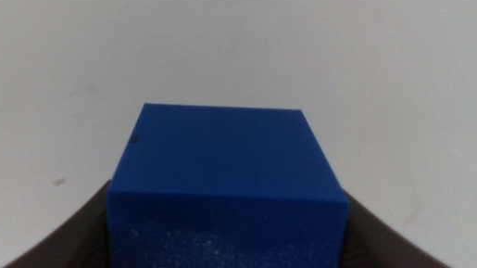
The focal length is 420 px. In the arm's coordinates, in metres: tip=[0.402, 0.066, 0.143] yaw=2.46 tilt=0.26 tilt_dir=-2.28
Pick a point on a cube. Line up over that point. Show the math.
Cube: pixel (225, 184)
Where the gripper would land: (215, 216)
Offset right in the image ≈ 0.002 m
Offset up in the image ≈ 0.015 m
Image right, in the arm's axes = (cos(yaw), sin(yaw)) = (cos(2.46), sin(2.46)) = (-0.777, 0.630)
Image up, in the arm's axes = (-sin(yaw), cos(yaw)) = (-0.630, -0.777)
Move = offset right · image right + offset up · image up = 0.002 · (-0.777, 0.630) + 0.015 · (-0.630, -0.777) = (-0.011, -0.010) m
Target = tip + move = (0.402, 0.066) + (-0.011, -0.010) = (0.391, 0.056) m
Length of the move = √((-0.011)² + (-0.010)²) = 0.015 m
Already lined up (within 0.02 m)? 0.015 < 0.02, so yes
